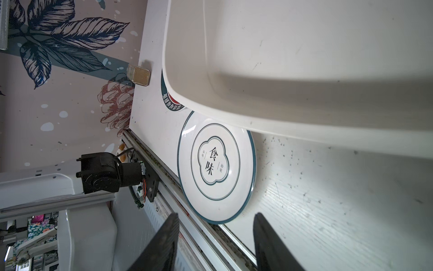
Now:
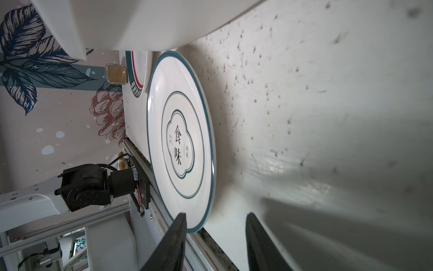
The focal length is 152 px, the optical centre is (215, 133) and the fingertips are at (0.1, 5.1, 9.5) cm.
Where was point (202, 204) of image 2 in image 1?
[231, 206]
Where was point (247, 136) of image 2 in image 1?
[274, 172]
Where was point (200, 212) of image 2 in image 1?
[229, 212]
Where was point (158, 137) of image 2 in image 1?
[188, 148]
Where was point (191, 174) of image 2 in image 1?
[221, 184]
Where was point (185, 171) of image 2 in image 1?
[215, 181]
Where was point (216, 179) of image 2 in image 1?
[252, 193]
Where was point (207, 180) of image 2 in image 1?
[243, 192]
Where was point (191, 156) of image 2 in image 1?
[225, 172]
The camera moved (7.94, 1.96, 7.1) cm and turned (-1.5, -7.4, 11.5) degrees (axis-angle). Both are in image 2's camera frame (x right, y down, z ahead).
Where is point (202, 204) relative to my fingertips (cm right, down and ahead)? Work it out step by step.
Match in image 1: (231, 206)
Lens distortion: small
With the camera's turn undone = (231, 206) rotated by (1.5, 7.4, -11.5) degrees = (265, 196)
Parallax in x = 265 - 202 = 63 px
Pixels from centre = 265 - 215 = 50 px
Depth = (focal length * move right - pixels from centre * move ahead) / parallax = (152 * 7.94 - 50 * 7.1) / 63 = (1206.88 - 355) / 63 = 851.88 / 63 = 13.5 cm
Right of the camera ~ -1.2 cm
Down from the camera ~ 5.8 cm
Offset = (right, down, depth) - fingertips = (-1.2, 5.8, 13.5) - (0.1, 5.1, 9.5) = (-1.3, 0.7, 4.0) cm
Between the fingers? no
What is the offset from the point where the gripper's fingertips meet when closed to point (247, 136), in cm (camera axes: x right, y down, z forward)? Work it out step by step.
Match in image 1: (274, 172)
Lens distortion: small
With the camera's turn undone = (274, 172) rotated by (1.5, 7.4, -11.5) degrees = (304, 155)
Parallax in x = 304 - 247 = 57 px
Pixels from centre = 304 - 215 = 89 px
Depth = (focal length * move right - pixels from centre * move ahead) / parallax = (152 * 7.94 - 89 * 7.1) / 57 = (1206.88 - 631.9) / 57 = 574.98 / 57 = 10.1 cm
Right of the camera = (x - centre x) * depth / focal length = (247 - 215) * 10.1 / 152 = 2.1 cm
Down from the camera = (y - centre y) * depth / focal length = (136 - 133) * 10.1 / 152 = 0.2 cm
Offset = (right, down, depth) - fingertips = (2.1, 0.2, 10.1) - (0.1, 5.1, 9.5) = (2.0, -4.9, 0.6) cm
Between the fingers? no
